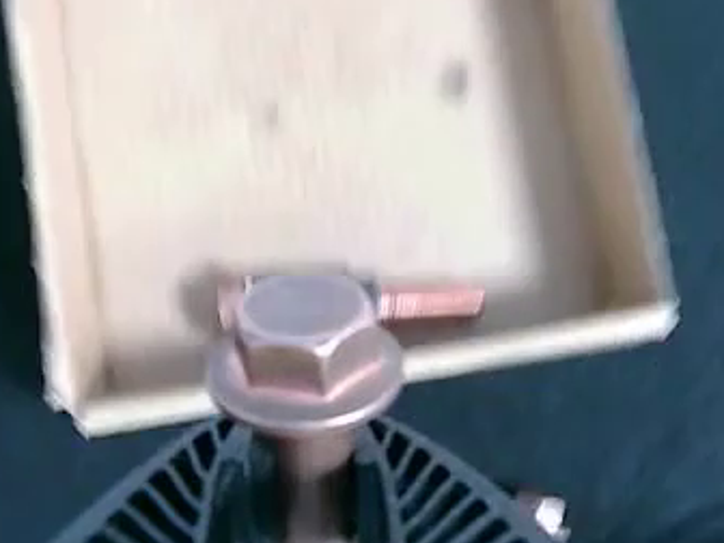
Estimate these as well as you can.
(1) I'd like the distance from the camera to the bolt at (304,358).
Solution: Around 10.2 cm.
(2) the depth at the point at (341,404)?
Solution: Around 10.4 cm.
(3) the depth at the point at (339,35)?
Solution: Around 31.5 cm.
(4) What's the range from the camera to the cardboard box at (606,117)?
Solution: Around 29.4 cm.
